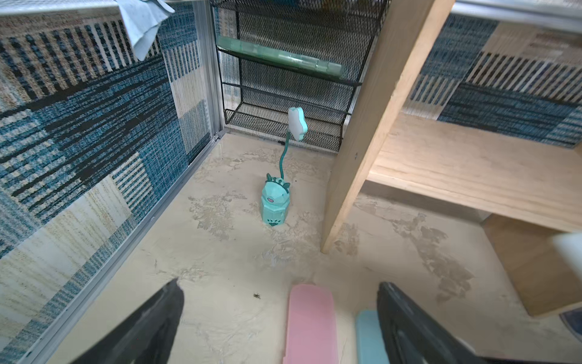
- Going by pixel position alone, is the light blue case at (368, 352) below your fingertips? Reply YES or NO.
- YES.
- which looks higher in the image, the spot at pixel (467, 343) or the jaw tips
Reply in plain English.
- In the image, the jaw tips appear higher than the spot at pixel (467, 343).
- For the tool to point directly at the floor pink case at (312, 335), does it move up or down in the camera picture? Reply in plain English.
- In my own camera frame, to point at the floor pink case at (312, 335) I have to go down.
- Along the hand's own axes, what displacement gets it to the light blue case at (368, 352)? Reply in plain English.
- The fingertips will meet the light blue case at (368, 352) after a gripper-frame move of 0.132 m right, 0.271 m down and 0.099 m forward.
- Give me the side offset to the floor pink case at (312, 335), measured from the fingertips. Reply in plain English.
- Measured left/right from the fingertips, the floor pink case at (312, 335) sits 0.048 m right.
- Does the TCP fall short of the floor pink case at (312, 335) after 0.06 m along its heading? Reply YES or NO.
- YES
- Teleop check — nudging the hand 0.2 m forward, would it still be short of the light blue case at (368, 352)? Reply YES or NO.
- NO
